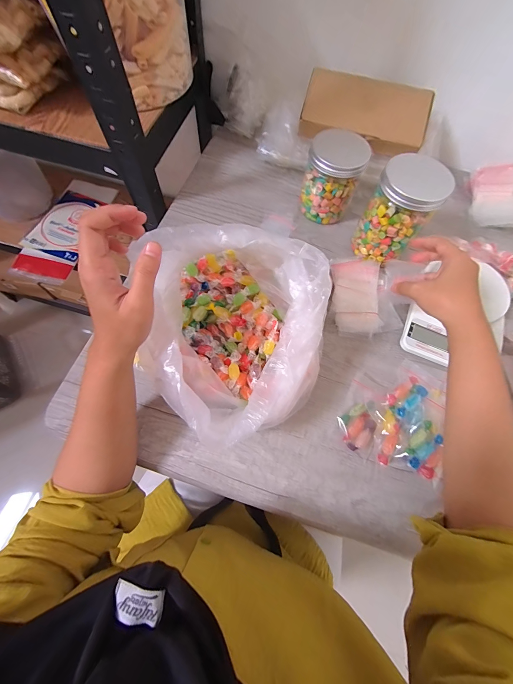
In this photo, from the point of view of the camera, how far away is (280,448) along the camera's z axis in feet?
1.114

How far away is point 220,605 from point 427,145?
26.33 inches

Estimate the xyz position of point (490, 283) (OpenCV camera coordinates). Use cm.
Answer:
(33.3, -8.4, 39.5)

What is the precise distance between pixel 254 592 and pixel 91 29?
1.896 feet

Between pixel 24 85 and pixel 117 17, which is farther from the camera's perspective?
pixel 24 85

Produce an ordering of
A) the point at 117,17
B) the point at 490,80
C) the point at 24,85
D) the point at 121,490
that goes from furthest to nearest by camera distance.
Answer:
the point at 490,80, the point at 24,85, the point at 117,17, the point at 121,490

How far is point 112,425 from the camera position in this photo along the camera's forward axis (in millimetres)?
266

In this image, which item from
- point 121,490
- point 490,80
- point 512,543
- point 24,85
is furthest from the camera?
point 490,80

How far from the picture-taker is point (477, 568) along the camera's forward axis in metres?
0.200

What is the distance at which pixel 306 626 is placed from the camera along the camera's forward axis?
22.0cm

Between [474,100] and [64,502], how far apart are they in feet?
2.772

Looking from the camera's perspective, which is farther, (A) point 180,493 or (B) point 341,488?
(A) point 180,493

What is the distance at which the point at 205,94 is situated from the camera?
1.851 ft

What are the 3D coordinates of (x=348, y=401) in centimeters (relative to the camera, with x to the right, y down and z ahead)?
(12.0, 7.8, 36.1)

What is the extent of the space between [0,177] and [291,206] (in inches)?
32.55

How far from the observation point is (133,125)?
38.2cm

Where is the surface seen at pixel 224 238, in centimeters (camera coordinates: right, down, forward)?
(-3.4, -10.9, 29.0)

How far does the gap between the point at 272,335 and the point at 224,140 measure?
1.533ft

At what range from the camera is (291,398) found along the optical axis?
0.303 metres

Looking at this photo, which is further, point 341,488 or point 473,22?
point 473,22

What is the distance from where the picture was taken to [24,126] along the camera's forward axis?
411 mm

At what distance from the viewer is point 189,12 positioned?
0.434 m

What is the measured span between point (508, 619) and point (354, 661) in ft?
0.339
